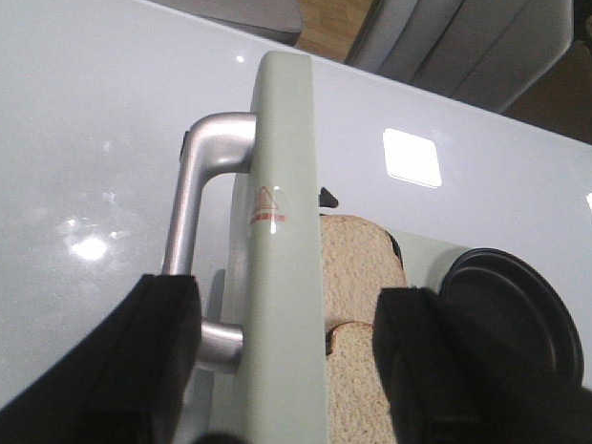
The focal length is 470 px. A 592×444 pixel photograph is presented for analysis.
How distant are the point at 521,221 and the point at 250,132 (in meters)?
0.563

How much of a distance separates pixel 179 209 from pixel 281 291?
0.067 meters

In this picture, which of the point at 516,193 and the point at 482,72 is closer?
the point at 516,193

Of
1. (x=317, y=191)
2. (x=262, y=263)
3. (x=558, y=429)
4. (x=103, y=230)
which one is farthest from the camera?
(x=103, y=230)

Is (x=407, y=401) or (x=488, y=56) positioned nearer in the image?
(x=407, y=401)

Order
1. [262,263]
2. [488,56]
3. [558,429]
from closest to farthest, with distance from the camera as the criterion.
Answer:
1. [558,429]
2. [262,263]
3. [488,56]

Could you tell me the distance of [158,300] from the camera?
0.328ft

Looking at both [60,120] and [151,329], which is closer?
[151,329]

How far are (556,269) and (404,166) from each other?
0.259 meters

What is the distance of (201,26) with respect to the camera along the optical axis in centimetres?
63.8

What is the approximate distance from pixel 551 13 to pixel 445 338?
4.031 ft

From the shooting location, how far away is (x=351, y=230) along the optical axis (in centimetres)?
45.5

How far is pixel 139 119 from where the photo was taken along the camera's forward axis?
1.695ft

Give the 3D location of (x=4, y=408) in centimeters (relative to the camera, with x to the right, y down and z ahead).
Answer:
(-4.3, 2.8, 7.1)

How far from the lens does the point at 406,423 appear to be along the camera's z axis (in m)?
0.087

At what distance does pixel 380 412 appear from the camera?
37.3cm

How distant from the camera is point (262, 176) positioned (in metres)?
0.236

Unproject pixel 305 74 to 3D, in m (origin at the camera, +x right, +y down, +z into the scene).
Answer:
(0.006, -0.091, 0.284)

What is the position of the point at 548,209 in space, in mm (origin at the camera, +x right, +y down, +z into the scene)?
(393, -20, 737)

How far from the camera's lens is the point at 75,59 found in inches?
20.63

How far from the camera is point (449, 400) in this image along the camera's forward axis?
80 mm

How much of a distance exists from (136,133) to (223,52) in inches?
7.68

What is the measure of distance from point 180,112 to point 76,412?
0.509m
